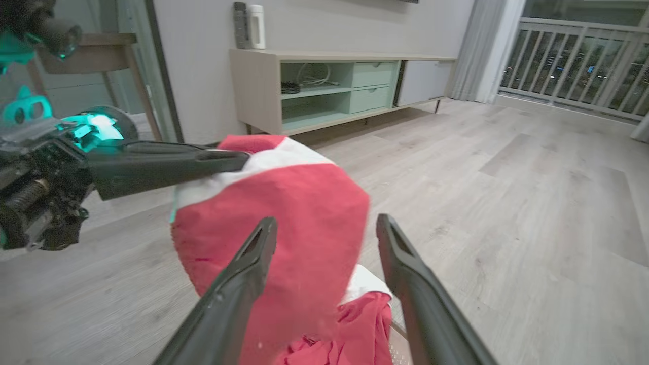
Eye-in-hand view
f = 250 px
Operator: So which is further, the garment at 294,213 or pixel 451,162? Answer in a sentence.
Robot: Pixel 451,162 lies farther out.
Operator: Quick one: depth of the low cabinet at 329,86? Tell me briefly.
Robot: About 152 cm.
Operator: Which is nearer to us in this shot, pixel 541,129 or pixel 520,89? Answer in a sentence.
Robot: That would be pixel 541,129.
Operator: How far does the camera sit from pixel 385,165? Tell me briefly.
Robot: Around 147 cm.
